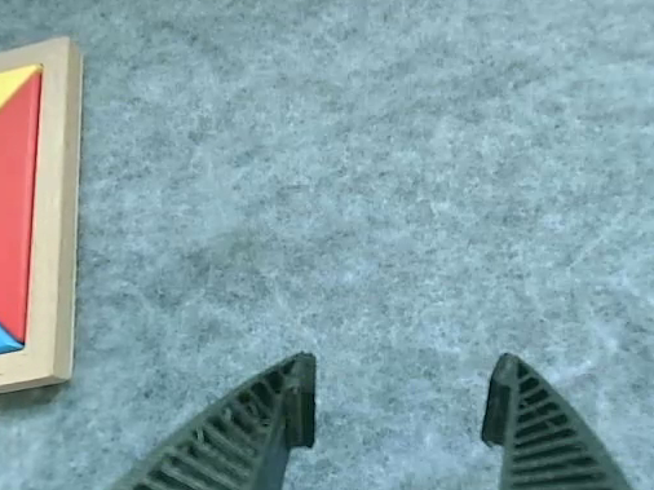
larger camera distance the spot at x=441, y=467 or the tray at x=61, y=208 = the tray at x=61, y=208
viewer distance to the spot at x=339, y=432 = 148 millimetres
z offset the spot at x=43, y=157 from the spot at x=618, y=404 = 56 millimetres
